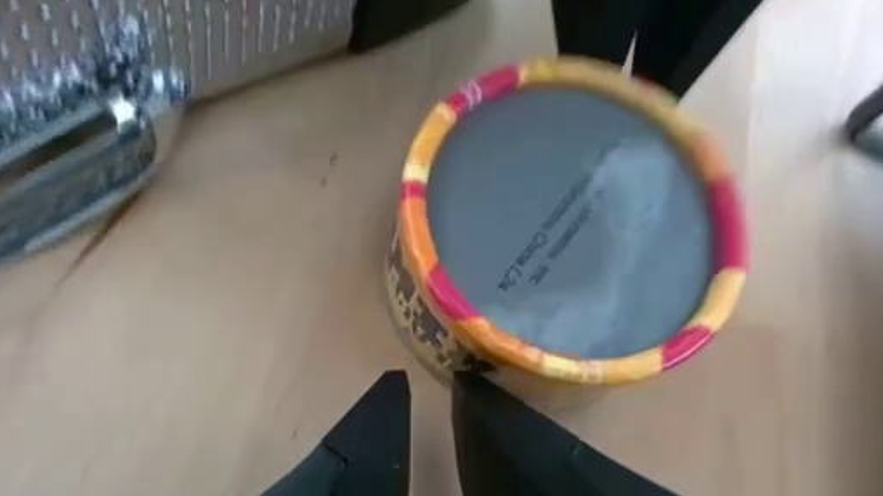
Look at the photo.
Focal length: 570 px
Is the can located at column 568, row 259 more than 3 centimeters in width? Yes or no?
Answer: yes
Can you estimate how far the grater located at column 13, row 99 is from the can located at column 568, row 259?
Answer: 10.6 centimeters
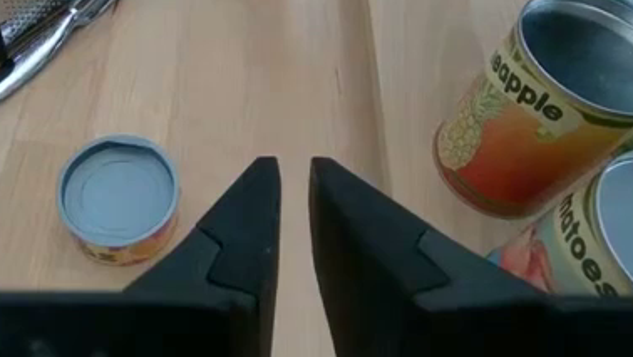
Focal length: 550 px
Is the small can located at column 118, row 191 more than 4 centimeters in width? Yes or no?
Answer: yes
